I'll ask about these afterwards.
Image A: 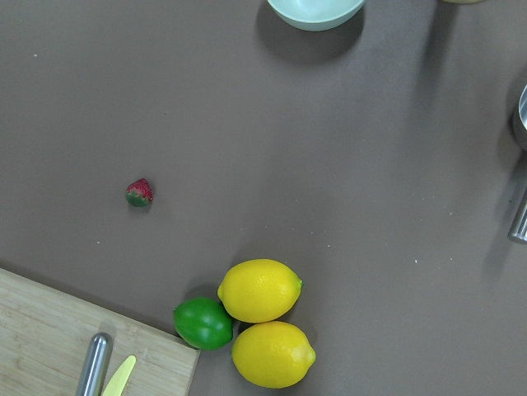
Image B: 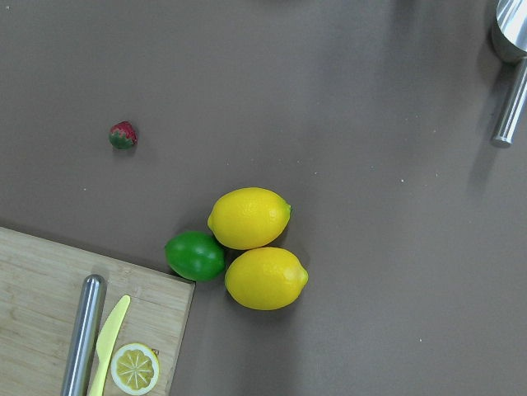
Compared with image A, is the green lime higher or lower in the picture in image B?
higher
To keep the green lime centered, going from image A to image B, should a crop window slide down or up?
up
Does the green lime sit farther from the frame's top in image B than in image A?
no
